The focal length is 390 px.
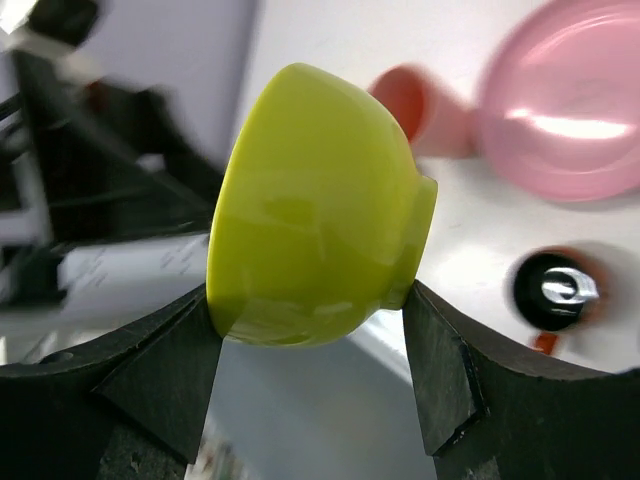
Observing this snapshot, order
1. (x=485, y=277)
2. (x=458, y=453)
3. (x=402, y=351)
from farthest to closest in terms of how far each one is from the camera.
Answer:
(x=402, y=351) → (x=485, y=277) → (x=458, y=453)

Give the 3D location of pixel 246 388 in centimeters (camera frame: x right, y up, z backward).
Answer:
(-17.1, -31.5, -82.1)

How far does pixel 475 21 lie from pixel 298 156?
45.4 centimetres

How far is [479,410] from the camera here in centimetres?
7.0

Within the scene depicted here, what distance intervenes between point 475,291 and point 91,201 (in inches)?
15.67

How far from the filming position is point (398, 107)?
0.418 meters

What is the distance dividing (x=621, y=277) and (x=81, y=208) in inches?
16.86

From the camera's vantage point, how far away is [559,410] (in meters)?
0.049

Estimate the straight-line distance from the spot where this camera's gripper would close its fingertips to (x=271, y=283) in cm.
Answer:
3.8

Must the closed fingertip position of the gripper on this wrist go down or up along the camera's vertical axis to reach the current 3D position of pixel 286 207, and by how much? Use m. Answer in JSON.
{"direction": "up", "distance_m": 0.027}

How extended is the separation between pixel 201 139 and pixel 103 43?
242mm

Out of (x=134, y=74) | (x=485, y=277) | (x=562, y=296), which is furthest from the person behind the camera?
(x=134, y=74)

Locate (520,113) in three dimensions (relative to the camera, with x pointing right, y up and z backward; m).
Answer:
(0.207, 0.134, -0.420)

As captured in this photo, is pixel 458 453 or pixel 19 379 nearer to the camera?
pixel 19 379

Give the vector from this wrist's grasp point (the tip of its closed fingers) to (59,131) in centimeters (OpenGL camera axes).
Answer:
(-13.2, 7.3, -5.0)

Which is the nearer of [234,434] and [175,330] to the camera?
[175,330]

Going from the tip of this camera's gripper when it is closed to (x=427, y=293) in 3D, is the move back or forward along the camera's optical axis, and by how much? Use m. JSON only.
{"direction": "back", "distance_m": 0.024}

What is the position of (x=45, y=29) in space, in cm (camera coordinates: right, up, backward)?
(-16.1, 11.9, -22.2)

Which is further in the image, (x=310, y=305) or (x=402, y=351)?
(x=402, y=351)

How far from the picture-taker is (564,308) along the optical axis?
35.4 cm

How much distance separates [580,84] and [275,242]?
1.321 ft

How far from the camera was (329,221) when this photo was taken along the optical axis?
11.4 cm

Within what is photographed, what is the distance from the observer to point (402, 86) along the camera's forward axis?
1.320 feet

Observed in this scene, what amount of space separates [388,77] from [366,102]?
0.946 feet

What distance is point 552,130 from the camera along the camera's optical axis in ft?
1.299

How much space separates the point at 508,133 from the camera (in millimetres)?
429

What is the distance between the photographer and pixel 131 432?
0.077 metres
